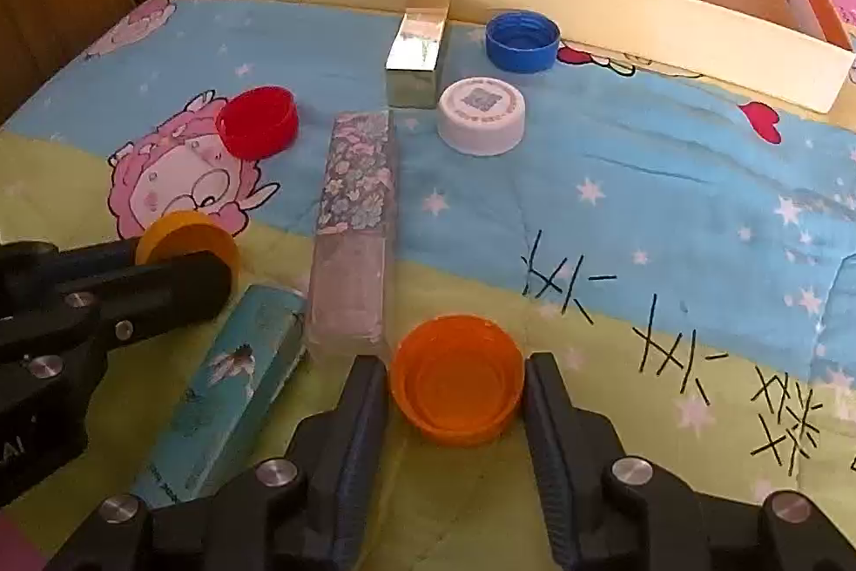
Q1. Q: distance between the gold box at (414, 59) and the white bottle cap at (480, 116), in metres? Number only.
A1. 0.037

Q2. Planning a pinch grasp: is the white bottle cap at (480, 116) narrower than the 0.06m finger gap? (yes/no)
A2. yes

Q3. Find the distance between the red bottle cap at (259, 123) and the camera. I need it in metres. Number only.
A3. 0.183

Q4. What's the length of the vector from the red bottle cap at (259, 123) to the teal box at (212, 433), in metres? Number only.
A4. 0.115

